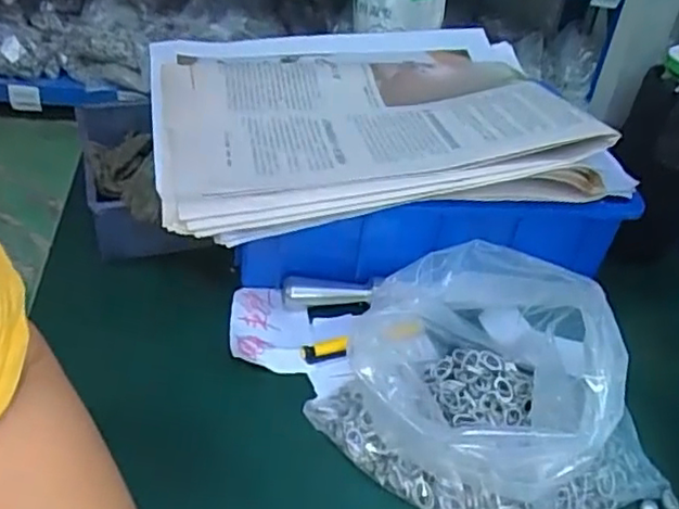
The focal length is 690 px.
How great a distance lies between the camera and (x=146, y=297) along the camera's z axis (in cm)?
50.4

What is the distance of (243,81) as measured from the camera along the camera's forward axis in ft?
1.779

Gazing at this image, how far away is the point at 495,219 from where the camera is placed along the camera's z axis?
467 mm

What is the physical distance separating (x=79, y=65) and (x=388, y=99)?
202.1cm

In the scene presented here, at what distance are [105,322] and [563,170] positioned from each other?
323 millimetres

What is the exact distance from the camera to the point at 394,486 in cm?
37.7

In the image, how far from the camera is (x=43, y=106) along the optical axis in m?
2.212

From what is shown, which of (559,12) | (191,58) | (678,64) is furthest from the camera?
(559,12)

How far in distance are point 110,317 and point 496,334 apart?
265mm

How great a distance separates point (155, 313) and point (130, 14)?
2086mm

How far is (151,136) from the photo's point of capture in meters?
0.503

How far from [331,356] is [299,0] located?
198.6 centimetres

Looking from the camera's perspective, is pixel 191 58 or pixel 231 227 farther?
pixel 191 58

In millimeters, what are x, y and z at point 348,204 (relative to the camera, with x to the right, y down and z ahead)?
(5, -29, 407)

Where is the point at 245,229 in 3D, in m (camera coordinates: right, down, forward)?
(-0.054, -0.014, 0.400)

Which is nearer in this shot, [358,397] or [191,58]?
[358,397]

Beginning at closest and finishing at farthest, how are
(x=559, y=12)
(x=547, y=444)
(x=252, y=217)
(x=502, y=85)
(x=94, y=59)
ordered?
(x=547, y=444) → (x=252, y=217) → (x=502, y=85) → (x=559, y=12) → (x=94, y=59)

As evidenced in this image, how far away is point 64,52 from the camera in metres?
2.270

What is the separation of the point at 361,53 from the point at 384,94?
0.072m

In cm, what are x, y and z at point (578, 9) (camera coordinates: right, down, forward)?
(59.3, -60.8, 168.0)

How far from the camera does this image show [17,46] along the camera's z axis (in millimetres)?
2253

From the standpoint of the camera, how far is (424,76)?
55.3cm

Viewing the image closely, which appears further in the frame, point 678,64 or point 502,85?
point 502,85
